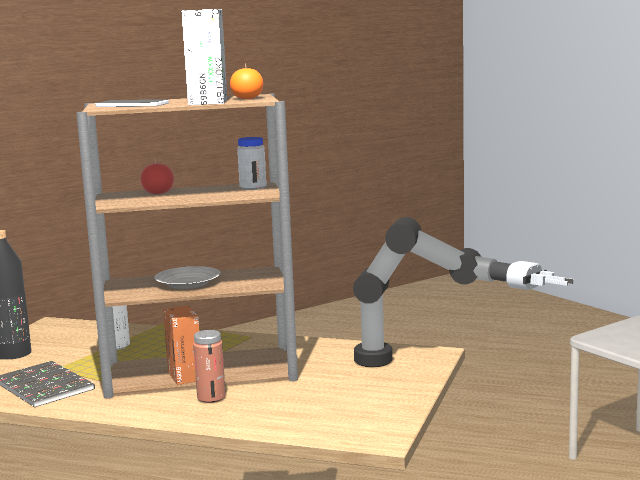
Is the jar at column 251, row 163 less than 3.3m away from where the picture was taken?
Yes.
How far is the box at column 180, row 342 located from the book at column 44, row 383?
Best guess: 0.33m.
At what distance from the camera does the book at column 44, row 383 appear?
The depth is 2.17m.
